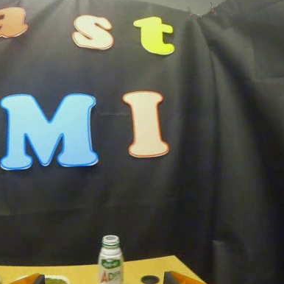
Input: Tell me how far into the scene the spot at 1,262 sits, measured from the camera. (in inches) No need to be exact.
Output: 26 inches
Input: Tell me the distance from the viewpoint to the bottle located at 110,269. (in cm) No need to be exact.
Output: 46 centimetres
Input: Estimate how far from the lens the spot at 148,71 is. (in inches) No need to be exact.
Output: 41 inches
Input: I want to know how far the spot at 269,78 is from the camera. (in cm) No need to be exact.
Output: 80 centimetres
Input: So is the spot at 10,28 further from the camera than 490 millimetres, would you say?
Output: yes
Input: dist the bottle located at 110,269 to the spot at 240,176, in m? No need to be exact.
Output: 0.65 metres
